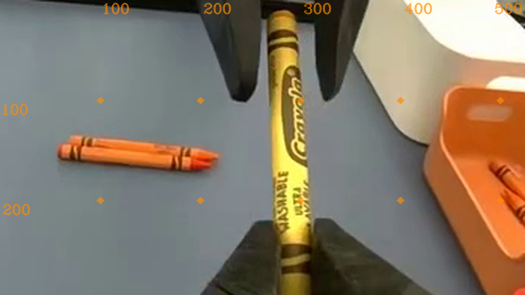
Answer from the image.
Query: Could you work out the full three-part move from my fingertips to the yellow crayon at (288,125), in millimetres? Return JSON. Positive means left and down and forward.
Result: {"left_mm": 1, "down_mm": -24, "forward_mm": 21}
